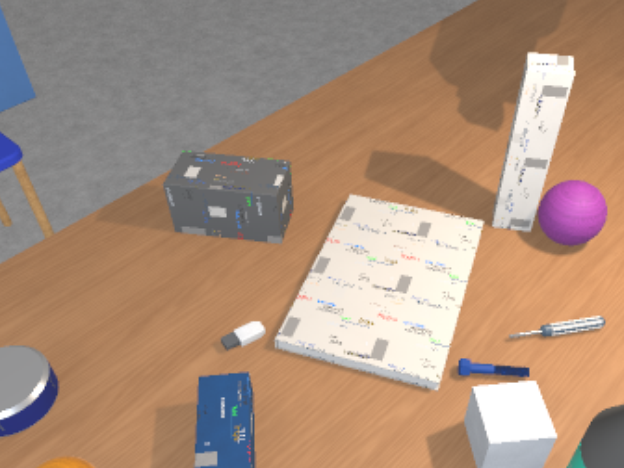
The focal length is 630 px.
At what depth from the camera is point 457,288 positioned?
0.667 meters

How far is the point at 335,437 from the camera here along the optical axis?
0.553 m

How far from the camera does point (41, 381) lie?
22.58 inches

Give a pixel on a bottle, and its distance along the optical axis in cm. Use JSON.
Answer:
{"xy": [619, 467], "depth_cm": 38.1}

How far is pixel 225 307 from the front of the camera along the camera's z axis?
67.9 centimetres

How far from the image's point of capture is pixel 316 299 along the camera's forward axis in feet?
2.175

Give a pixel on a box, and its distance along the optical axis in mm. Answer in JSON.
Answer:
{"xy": [532, 138], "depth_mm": 671}

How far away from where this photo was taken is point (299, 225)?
2.544ft

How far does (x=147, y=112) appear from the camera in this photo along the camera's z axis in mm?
2700

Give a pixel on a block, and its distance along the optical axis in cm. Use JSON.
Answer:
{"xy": [509, 428], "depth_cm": 49.1}
